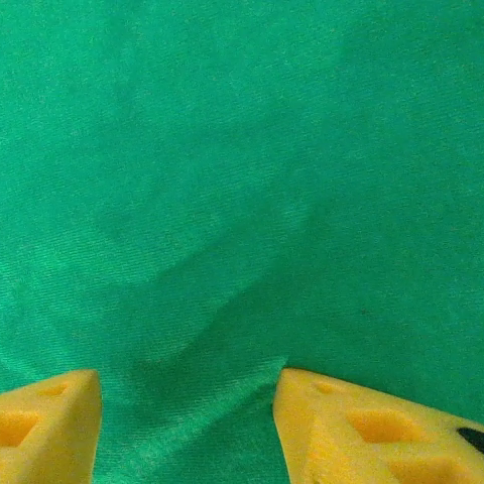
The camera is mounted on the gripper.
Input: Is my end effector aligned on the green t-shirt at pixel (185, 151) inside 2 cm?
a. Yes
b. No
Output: b.
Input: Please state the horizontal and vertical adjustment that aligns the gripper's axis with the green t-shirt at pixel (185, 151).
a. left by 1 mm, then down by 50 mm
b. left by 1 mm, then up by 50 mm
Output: b.
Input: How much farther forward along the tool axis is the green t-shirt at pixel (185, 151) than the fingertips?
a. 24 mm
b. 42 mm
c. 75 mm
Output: a.
